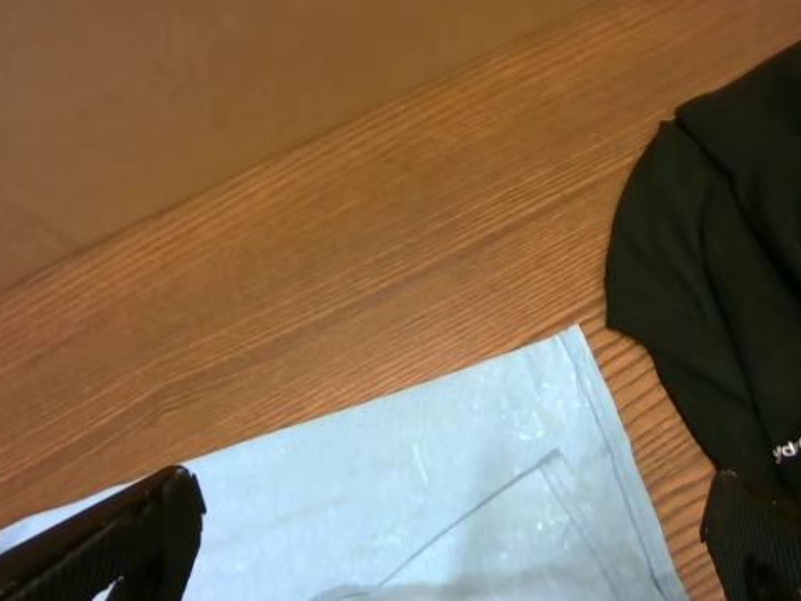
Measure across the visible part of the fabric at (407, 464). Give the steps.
Real size ~ 29.1 cm
Edges: (185, 465), (632, 463)
Apparent size = sqrt((632 - 185)**2 + (465 - 463)**2) = 447 px
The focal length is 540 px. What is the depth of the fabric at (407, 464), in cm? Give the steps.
Distance from the camera = focal length * real size / apparent size = 540 * 29.1 / 447 = 35.2 cm
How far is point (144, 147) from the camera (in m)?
0.404
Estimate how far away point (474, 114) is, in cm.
46.8
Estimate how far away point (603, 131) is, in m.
0.445
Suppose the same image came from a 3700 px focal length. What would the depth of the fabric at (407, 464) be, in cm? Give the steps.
Distance from the camera = focal length * real size / apparent size = 3700 * 29.1 / 447 = 240.9 cm
